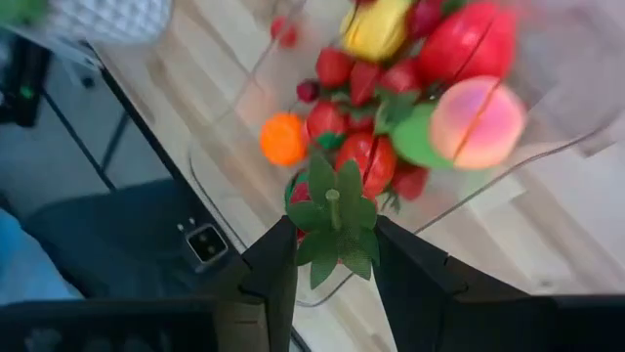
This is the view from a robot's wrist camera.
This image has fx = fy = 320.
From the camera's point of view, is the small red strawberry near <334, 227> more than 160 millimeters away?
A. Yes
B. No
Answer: B. No
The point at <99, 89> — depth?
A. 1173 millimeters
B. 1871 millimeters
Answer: B. 1871 millimeters
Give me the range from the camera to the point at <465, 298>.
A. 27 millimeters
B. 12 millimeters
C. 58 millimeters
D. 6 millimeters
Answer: C. 58 millimeters
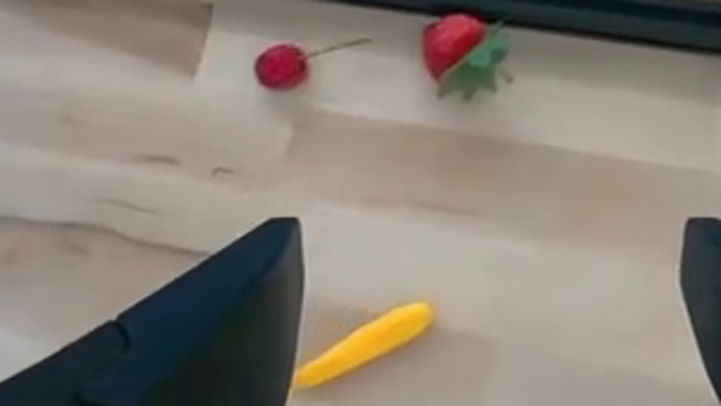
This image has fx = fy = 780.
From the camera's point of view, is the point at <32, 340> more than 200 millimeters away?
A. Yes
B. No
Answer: A. Yes
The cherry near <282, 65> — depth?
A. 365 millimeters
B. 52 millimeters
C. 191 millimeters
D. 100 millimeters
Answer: A. 365 millimeters
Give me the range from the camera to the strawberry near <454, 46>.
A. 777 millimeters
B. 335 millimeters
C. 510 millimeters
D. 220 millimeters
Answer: B. 335 millimeters
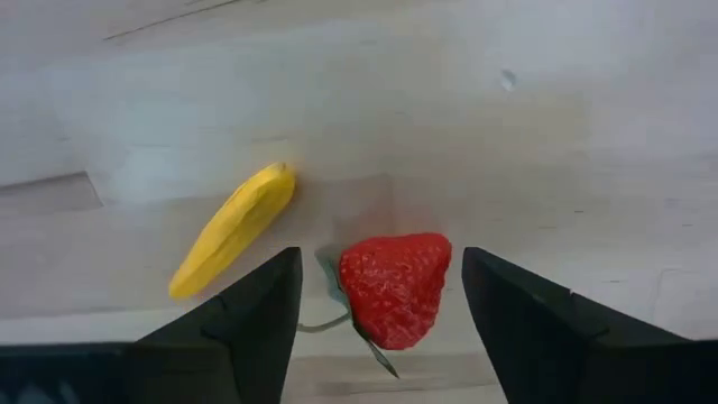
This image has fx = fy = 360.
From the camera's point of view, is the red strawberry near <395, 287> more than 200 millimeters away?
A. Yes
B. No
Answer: B. No
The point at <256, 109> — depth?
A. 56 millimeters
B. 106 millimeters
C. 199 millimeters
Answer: B. 106 millimeters
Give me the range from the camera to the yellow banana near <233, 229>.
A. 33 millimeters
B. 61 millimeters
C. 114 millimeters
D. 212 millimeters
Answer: C. 114 millimeters
